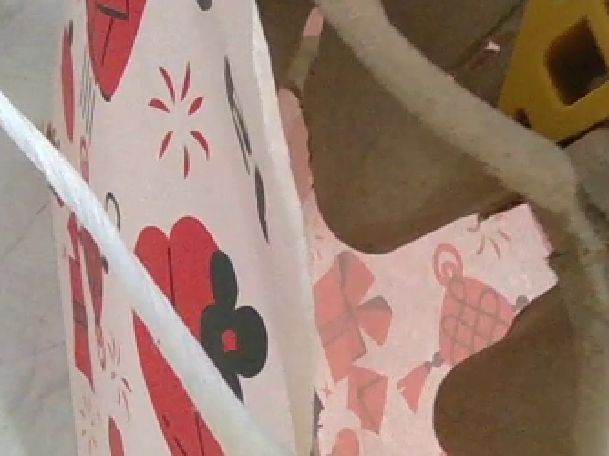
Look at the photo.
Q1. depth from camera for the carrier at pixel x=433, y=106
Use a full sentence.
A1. The camera depth at the carrier at pixel x=433, y=106 is 0.083 m.

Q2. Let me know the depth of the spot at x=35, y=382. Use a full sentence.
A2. The spot at x=35, y=382 has a depth from the camera of 0.300 m.

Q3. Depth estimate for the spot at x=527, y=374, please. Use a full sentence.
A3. The spot at x=527, y=374 lies at roughly 0.105 m from the camera.

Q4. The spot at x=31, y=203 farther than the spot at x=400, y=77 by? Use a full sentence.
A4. The range offset of the spot at x=31, y=203 beyond the spot at x=400, y=77 is 0.232 m.

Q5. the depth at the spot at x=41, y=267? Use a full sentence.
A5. In camera coordinates, the spot at x=41, y=267 has a depth of 0.312 m.

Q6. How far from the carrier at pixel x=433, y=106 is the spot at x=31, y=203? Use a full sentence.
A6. A straight line from the spot at x=31, y=203 to the carrier at pixel x=433, y=106 would be 0.270 m long.

